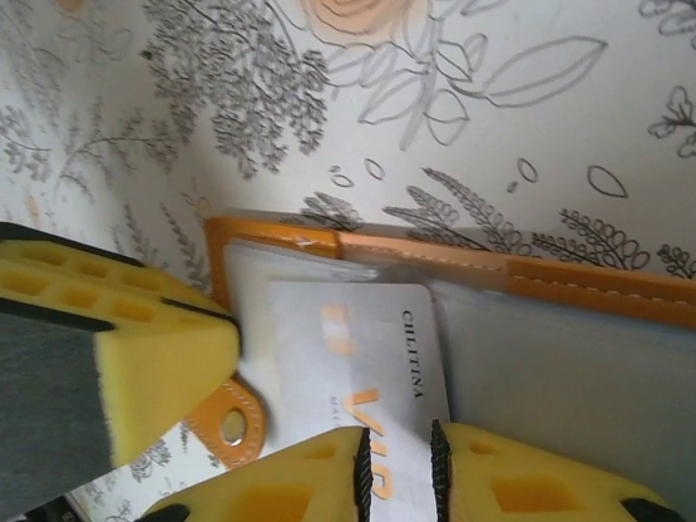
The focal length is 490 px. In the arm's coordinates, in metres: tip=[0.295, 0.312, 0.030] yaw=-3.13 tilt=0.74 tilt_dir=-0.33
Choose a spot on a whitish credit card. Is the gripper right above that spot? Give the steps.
Whitish credit card: at (349, 343)
Where the gripper would land: (427, 429)
Gap right in the picture ≈ -0.022 m
Gap up in the picture ≈ 0.013 m
Picture right, in the arm's axes = (cos(yaw), sin(yaw)) = (cos(-3.13), sin(-3.13)) = (-1.000, -0.012)
Picture up, in the arm's axes = (-sin(yaw), cos(yaw)) = (0.012, -1.000)
Move = gap right × picture right + gap up × picture up = -0.022 × (-1.000, -0.012) + 0.013 × (0.012, -1.000) = (0.022, -0.013) m
Goal = tip + move = (0.295, 0.312) + (0.022, -0.013) = (0.317, 0.299) m
Length of the move = √(0.022² + (-0.013)²) = 0.026 m
Lined up (within 0.02 m)? 0.026 ≥ 0.02, so no
